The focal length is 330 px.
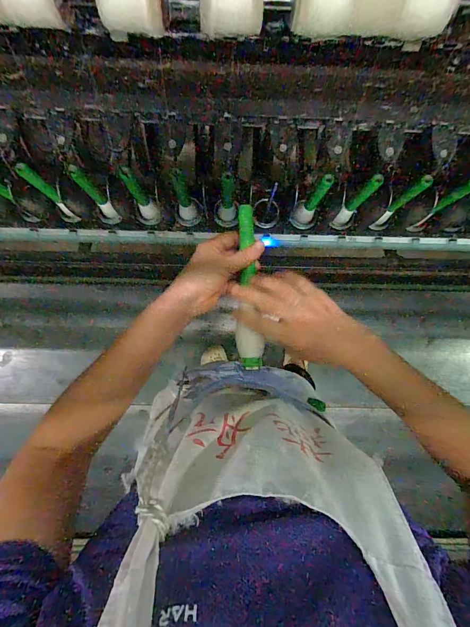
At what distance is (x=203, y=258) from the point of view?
372mm

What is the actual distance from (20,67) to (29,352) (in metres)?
1.207

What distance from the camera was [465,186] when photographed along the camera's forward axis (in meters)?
0.478

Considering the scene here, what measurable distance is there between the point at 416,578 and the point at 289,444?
0.124m

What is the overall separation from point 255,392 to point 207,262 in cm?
18.7

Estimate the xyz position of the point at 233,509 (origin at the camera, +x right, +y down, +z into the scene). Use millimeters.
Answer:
(-1, 140, 236)

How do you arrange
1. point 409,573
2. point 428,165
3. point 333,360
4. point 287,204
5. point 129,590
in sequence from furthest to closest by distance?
1. point 287,204
2. point 428,165
3. point 333,360
4. point 409,573
5. point 129,590

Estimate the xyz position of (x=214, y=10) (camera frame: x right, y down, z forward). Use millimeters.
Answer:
(-15, -212, 231)

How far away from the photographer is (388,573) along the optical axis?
0.675 feet

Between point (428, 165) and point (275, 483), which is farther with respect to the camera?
point (428, 165)

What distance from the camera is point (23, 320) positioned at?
126.0cm

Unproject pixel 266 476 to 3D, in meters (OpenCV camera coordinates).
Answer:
(0.024, 0.125, 0.255)

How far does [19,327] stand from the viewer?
1.266 meters

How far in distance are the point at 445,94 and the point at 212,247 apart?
0.329 m

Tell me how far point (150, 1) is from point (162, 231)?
396 millimetres

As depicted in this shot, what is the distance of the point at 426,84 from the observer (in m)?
0.388

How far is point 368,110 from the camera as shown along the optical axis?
42.2 cm

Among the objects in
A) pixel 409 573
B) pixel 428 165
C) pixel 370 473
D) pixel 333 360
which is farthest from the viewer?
pixel 428 165

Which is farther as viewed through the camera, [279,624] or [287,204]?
[287,204]

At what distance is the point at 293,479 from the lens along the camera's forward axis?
257 millimetres

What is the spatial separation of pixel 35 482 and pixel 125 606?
6.10 inches

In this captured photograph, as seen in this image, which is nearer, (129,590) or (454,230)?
(129,590)

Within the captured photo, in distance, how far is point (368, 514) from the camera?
246 mm
